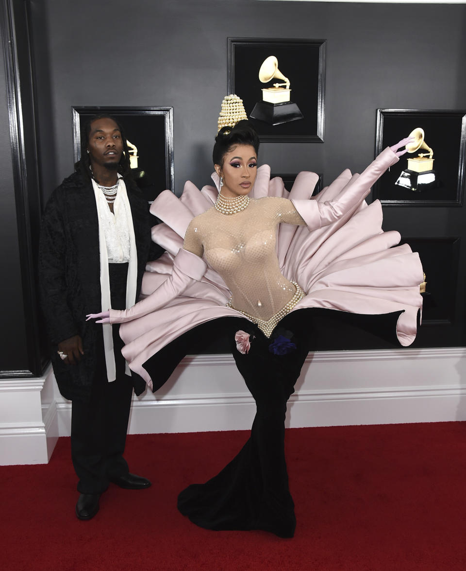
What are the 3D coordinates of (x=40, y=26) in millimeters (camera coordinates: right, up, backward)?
(-1029, 1383, -2750)

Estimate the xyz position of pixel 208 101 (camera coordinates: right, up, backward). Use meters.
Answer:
(-0.14, 1.04, -2.92)

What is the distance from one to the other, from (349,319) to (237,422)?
1.46 m

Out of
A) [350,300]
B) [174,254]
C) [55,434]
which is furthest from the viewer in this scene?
[55,434]

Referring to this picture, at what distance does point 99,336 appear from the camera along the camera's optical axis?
2430 mm

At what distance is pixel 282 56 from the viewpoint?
9.53 feet

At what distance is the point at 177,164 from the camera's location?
2.98 meters

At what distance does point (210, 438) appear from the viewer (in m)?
3.14

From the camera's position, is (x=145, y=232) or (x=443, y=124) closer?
(x=145, y=232)

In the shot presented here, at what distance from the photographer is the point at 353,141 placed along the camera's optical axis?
120 inches

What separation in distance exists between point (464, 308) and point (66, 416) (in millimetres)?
2583

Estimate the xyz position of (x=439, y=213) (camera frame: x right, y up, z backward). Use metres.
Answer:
(1.28, 0.44, -3.18)

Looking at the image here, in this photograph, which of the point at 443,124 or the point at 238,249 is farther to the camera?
the point at 443,124

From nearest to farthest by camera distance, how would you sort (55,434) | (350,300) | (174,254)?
(350,300) < (174,254) < (55,434)

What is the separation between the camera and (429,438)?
3.12 metres

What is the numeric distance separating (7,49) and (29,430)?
1986mm

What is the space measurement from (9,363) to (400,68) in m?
2.78

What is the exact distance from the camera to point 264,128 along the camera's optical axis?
9.80 feet

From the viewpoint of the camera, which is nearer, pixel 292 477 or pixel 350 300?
pixel 350 300

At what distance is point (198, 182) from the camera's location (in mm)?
3012

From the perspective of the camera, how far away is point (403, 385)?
332cm

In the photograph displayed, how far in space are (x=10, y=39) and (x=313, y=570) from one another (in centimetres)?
279

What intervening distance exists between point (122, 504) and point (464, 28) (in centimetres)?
321
